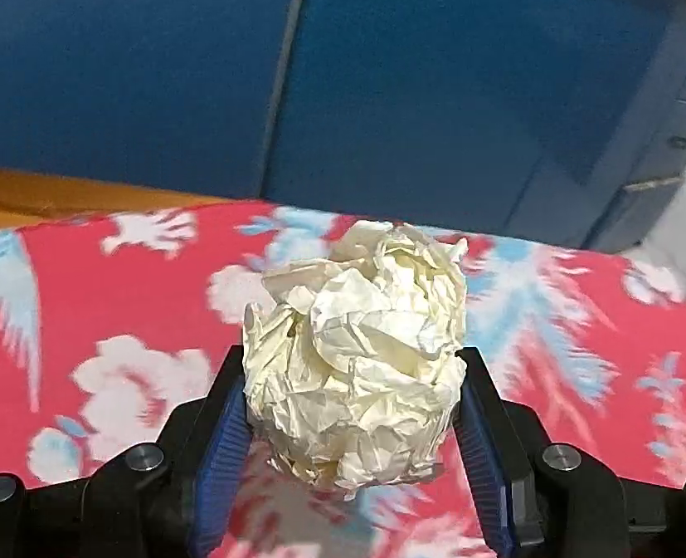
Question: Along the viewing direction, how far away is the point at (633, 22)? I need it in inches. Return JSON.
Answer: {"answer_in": 23.9}

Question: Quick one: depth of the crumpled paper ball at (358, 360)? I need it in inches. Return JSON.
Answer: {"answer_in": 3.9}

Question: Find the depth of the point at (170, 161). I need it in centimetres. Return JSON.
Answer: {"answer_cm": 46.1}

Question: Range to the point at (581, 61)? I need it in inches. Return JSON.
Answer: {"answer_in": 24.6}

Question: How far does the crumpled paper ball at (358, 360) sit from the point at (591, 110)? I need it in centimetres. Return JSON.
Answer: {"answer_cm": 79.7}

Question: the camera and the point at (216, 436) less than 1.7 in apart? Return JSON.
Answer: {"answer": false}

